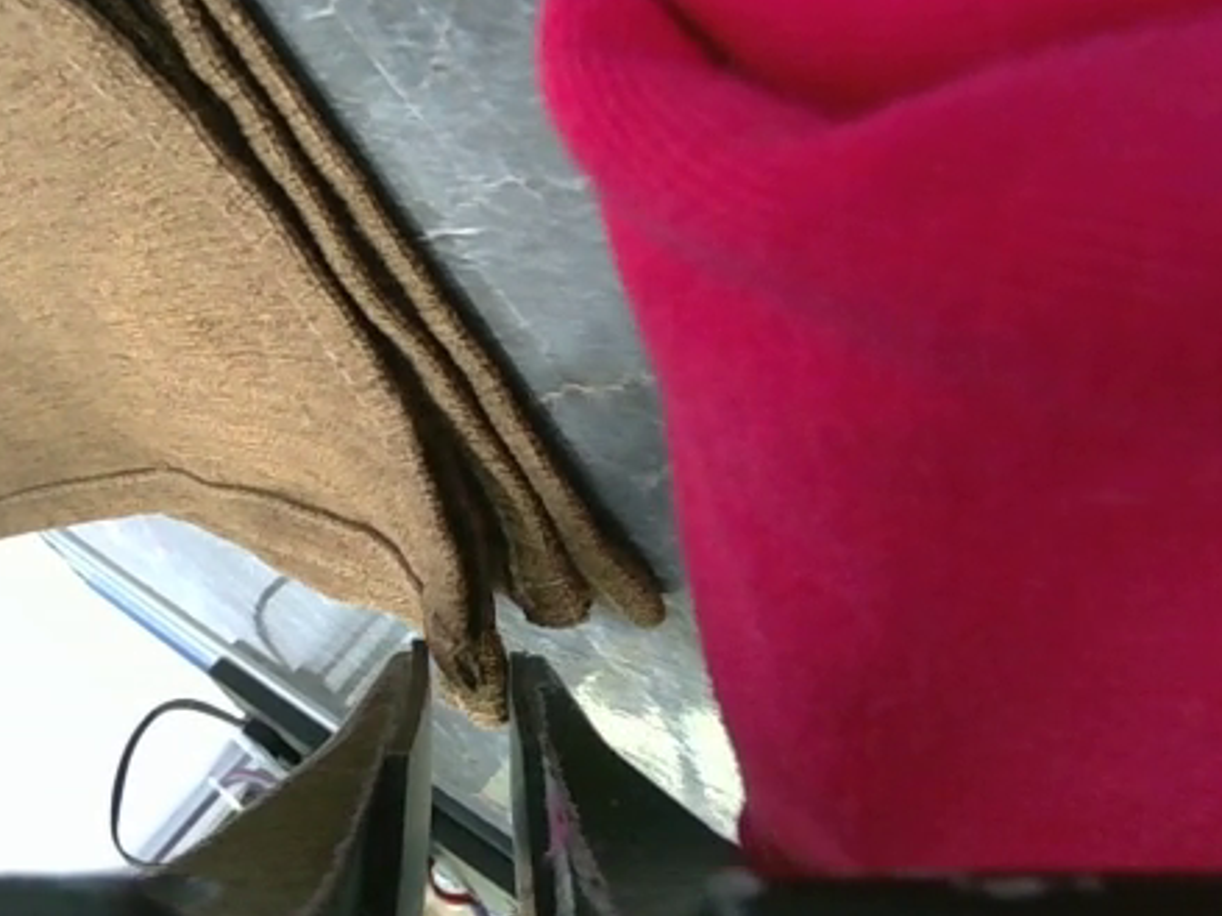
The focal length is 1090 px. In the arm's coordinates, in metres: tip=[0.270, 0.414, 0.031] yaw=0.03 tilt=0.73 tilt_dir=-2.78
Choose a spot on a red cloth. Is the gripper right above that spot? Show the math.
Red cloth: at (995, 210)
Where the gripper would land: (491, 641)
Gap right in the image ≈ 0.030 m
Gap up in the image ≈ 0.110 m
Image right, in the arm's axes = (cos(yaw), sin(yaw)) = (cos(0.03), sin(0.03)) = (1.000, 0.030)
Image up, in the arm's axes = (-sin(yaw), cos(yaw)) = (-0.030, 1.000)
Move = gap right · image right + gap up · image up = 0.030 · (1.000, 0.030) + 0.110 · (-0.030, 1.000) = (0.027, 0.111) m
Target = tip + move = (0.270, 0.414) + (0.027, 0.111) = (0.297, 0.525) m
Distance to move = √(0.027² + 0.111²) = 0.114 m
Lined up (within 0.02 m)? 0.114 ≥ 0.02, so no
